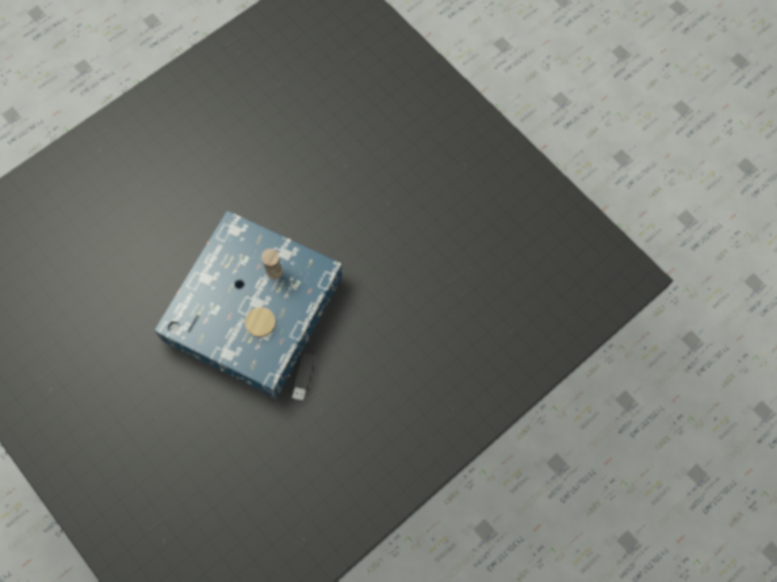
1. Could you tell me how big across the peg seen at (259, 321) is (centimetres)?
3.3 centimetres
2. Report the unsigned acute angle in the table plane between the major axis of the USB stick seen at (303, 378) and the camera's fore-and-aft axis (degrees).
11°
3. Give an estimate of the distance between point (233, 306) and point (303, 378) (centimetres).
11.2 centimetres
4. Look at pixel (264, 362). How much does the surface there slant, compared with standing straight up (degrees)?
90°
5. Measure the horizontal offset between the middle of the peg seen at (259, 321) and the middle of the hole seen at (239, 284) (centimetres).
5.3 centimetres
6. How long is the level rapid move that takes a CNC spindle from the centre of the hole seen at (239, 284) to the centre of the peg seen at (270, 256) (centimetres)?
4.2 centimetres
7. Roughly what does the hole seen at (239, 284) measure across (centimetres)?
1.2 centimetres
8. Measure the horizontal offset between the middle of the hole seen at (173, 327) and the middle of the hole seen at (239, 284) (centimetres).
8.6 centimetres
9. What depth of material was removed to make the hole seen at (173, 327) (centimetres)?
0.8 centimetres
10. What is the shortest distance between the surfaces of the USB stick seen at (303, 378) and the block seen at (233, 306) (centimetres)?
0.5 centimetres
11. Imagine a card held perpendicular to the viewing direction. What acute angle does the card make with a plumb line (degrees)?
71°
